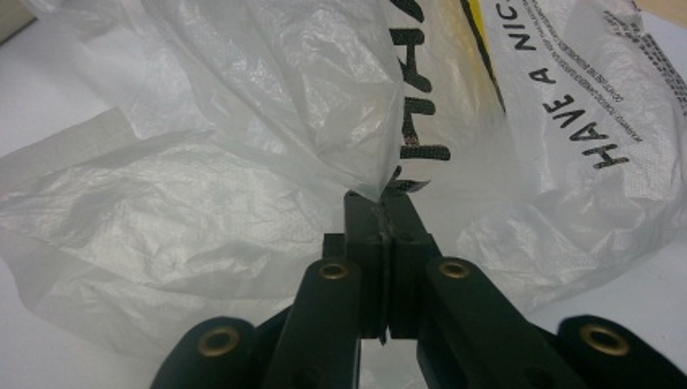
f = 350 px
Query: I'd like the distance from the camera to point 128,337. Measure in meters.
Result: Close to 0.195 meters.
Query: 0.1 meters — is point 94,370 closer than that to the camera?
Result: no
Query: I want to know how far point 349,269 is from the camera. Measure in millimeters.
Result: 74 millimeters.
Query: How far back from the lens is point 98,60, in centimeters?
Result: Depth: 28.7 centimeters.
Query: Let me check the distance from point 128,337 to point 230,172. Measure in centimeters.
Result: My estimate is 10.9 centimeters.
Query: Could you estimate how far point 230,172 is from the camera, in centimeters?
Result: The camera is 22.3 centimeters from point 230,172.
